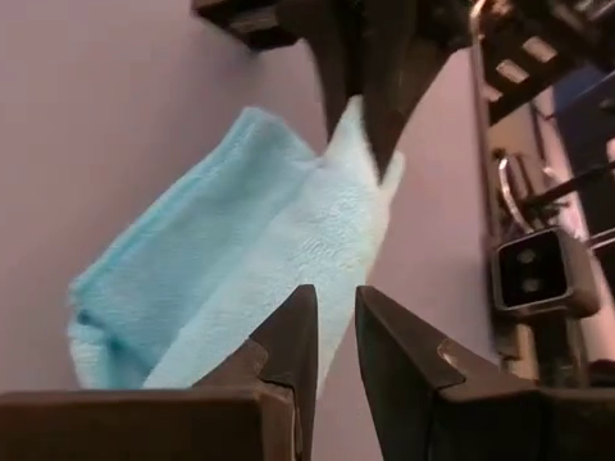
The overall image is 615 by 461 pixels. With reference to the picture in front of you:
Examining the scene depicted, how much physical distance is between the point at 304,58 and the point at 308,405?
9.74 inches

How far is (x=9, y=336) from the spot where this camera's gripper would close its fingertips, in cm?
10.9

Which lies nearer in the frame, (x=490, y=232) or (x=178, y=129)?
(x=178, y=129)

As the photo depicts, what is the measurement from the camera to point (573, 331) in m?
0.230

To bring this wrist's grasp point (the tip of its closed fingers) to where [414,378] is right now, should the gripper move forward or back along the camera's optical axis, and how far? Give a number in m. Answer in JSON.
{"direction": "back", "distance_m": 0.044}

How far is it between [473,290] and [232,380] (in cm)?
23.4

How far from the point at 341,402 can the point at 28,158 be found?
0.542 ft

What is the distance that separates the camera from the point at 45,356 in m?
0.135

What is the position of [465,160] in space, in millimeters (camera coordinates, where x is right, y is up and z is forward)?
(123, 54, 325)

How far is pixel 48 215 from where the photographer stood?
15.5cm

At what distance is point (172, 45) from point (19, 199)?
4.64 inches

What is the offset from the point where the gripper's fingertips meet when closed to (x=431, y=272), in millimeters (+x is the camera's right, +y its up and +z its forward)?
(67, -5, 141)

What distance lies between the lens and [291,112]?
24.8 cm

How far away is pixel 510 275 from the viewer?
0.258 meters

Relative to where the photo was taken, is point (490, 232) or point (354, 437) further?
point (490, 232)

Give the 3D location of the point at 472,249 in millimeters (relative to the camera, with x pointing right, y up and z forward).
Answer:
(110, -13, 280)

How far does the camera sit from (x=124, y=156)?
181 mm

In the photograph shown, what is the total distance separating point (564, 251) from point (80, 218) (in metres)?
0.248

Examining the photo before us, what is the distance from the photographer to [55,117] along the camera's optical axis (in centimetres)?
17.2

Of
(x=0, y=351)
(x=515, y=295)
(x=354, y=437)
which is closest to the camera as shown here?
(x=0, y=351)

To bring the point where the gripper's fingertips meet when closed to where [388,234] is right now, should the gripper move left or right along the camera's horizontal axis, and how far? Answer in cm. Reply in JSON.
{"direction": "right", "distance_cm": 4.0}

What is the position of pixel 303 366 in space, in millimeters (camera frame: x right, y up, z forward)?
(-1, -22, 67)

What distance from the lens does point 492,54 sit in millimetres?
694

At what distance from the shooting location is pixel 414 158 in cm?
29.1

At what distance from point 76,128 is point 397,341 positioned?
166mm

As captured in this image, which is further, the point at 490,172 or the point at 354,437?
the point at 490,172

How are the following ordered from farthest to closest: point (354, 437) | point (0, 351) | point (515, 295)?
point (515, 295)
point (354, 437)
point (0, 351)
